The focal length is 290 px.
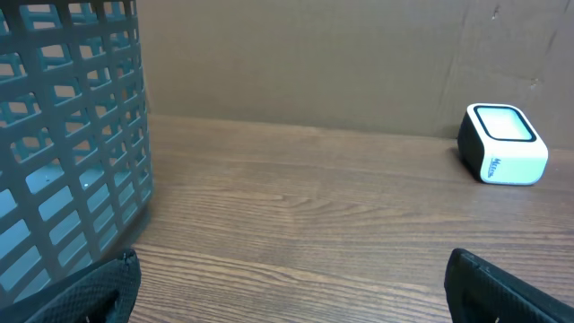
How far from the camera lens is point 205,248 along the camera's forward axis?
0.323 meters

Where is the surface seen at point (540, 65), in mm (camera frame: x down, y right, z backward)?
(-166, 434, -497)

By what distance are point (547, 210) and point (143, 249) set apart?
515 mm

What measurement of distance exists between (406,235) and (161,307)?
10.73 inches

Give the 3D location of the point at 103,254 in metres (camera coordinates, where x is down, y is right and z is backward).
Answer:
(0.084, -0.168, -0.263)

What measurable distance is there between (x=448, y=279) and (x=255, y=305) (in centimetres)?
21.7

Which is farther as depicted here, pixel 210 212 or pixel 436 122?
pixel 436 122

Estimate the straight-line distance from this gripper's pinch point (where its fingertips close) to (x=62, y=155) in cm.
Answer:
18.9

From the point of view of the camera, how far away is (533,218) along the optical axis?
1.226 feet

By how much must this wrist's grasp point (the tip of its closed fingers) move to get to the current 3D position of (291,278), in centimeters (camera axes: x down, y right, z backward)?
(8.3, 0.5, -19.7)

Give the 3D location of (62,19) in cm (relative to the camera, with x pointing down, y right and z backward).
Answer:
(-9.2, -14.5, -18.5)

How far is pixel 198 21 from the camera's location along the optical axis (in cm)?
58.6

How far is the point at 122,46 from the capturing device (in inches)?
9.97

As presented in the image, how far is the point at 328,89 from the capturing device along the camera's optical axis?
23.41 inches

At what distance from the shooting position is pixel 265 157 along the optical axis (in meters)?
0.505

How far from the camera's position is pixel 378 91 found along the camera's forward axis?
575 millimetres

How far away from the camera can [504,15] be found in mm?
473

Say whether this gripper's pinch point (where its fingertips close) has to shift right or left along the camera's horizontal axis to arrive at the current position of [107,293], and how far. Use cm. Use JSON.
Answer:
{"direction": "left", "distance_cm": 4.9}

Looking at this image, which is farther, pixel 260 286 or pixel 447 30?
pixel 447 30

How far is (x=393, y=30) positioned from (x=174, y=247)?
1.626 feet

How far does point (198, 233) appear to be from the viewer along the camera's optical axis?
1.129 ft

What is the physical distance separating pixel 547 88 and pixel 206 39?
64.6 cm

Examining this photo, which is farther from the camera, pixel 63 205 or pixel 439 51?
pixel 439 51

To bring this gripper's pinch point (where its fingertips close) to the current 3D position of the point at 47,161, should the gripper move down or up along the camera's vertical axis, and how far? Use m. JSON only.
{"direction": "up", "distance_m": 0.034}

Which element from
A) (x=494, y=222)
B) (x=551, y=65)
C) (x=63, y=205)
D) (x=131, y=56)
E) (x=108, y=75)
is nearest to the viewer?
(x=63, y=205)

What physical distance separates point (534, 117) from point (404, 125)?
23.0 centimetres

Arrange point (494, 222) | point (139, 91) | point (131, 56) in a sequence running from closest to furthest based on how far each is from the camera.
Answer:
point (131, 56), point (139, 91), point (494, 222)
